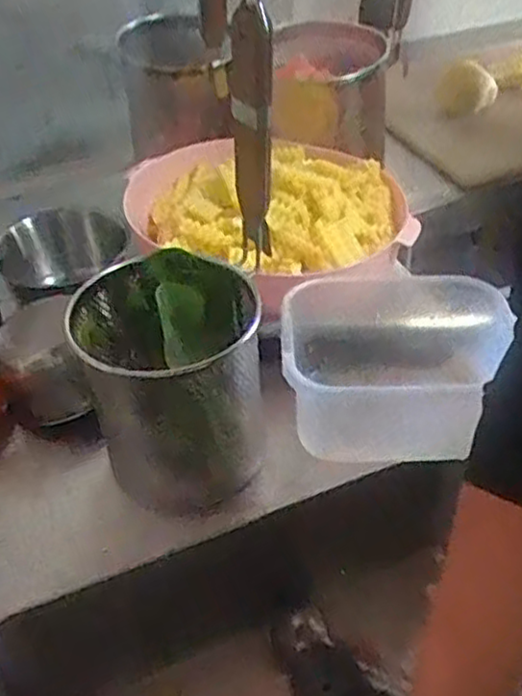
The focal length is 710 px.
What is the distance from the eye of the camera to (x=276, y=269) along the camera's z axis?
66.5 centimetres

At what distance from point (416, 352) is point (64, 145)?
2.213 ft

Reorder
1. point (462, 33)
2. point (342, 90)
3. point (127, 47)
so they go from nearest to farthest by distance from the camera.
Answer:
point (342, 90) < point (127, 47) < point (462, 33)

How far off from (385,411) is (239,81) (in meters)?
0.260

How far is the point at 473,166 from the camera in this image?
1004 mm

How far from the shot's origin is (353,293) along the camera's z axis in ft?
2.026

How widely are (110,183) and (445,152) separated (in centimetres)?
47.3

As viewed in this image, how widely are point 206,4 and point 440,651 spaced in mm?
608

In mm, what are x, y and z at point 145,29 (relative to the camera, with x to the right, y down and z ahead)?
(-145, -402, 900)

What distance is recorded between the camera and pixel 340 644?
664 mm

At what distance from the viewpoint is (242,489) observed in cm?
57.7

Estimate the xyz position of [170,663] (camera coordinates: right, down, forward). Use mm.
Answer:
(-81, 286, 656)

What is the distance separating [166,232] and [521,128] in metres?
0.602

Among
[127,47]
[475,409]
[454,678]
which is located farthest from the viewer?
[127,47]

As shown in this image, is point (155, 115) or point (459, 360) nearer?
point (459, 360)

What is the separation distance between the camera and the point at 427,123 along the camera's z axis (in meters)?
0.981

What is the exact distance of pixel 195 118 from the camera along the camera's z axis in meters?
0.906

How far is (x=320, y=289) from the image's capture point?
608 mm

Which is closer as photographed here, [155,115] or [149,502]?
[149,502]

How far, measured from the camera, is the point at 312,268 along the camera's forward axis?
25.57 inches

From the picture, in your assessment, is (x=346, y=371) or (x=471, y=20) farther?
(x=471, y=20)

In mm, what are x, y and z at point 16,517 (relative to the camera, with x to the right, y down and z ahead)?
(-191, 132, 573)

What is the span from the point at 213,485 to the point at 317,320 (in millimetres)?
166
